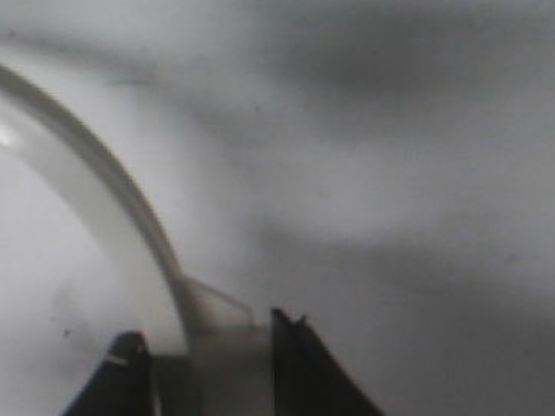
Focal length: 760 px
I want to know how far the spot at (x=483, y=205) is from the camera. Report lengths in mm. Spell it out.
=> one hundred seventy-two millimetres
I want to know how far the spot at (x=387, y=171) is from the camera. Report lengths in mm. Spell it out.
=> one hundred seventy millimetres
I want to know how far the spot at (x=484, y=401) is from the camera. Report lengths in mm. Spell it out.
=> one hundred seventy-eight millimetres
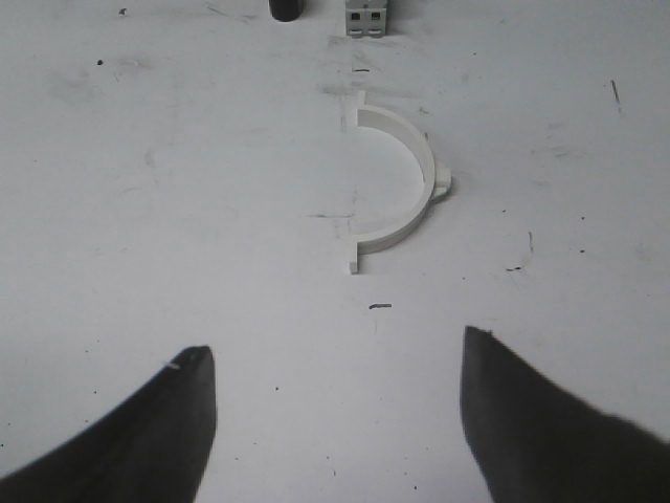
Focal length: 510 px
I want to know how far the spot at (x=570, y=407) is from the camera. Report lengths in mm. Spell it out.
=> eighty-three millimetres
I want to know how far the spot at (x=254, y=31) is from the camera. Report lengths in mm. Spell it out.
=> four hundred seventy-five millimetres
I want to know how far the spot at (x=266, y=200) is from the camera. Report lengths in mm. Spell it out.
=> three hundred ninety-seven millimetres
